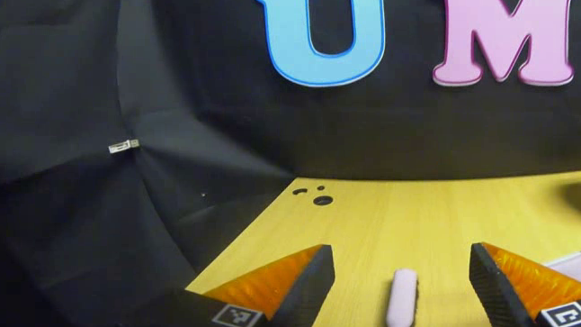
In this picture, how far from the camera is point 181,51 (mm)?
Approximately 708 millimeters
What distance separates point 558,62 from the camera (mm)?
Approximately 373 millimeters
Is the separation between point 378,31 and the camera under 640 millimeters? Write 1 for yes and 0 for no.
1
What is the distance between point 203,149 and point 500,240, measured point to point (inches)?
Approximately 29.4 inches
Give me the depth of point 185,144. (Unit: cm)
Approximately 76.8 centimeters
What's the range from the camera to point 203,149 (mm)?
Approximately 791 millimeters
